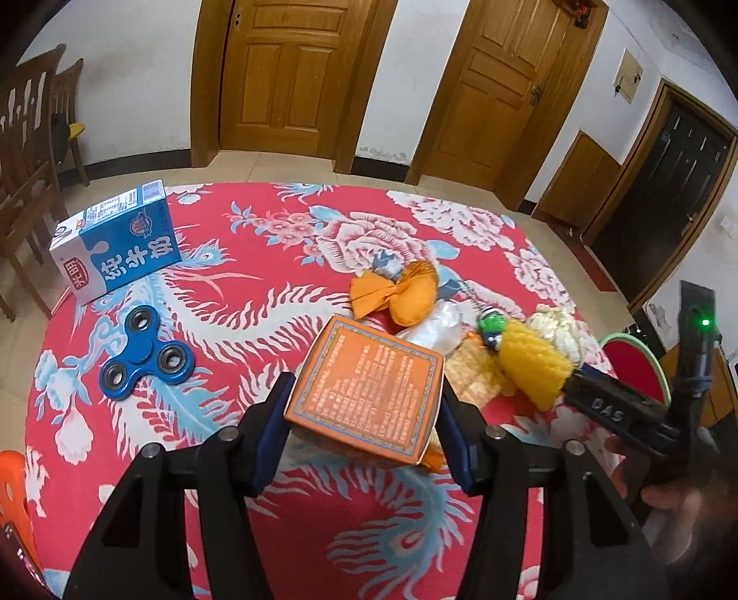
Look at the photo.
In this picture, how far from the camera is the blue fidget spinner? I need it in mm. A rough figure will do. 136 mm
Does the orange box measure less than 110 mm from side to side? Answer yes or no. yes
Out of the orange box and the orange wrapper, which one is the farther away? the orange wrapper
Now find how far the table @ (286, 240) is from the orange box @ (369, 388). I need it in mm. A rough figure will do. 190 mm
